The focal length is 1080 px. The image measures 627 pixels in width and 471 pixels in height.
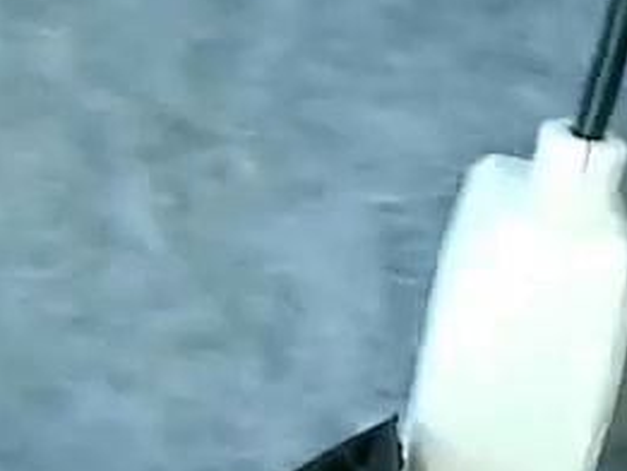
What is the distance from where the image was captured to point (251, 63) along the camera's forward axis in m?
0.14

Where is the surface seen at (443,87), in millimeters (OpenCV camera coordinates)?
(16, -18, 131)

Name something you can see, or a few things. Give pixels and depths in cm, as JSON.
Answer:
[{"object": "white two-prong plug", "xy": [517, 366], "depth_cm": 11.7}]

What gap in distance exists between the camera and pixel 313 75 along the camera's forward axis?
134 millimetres

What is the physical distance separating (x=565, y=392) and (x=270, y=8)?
0.187 feet

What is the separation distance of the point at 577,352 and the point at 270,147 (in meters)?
0.05

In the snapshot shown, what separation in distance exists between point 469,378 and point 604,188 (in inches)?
1.01

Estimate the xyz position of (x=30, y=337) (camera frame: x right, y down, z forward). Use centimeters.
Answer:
(-3.8, 1.4, 15.4)

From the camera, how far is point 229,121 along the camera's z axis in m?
0.14

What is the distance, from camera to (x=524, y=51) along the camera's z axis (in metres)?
0.13

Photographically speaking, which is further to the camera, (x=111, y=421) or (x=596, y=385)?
(x=111, y=421)

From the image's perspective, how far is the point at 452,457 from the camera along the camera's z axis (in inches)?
4.80

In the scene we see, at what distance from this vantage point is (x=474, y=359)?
11.8cm

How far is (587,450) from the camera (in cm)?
11.8

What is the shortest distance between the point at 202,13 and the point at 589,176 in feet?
0.17

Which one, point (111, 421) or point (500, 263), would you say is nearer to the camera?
point (500, 263)

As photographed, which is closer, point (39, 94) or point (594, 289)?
point (594, 289)

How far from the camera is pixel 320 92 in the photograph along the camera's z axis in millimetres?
134
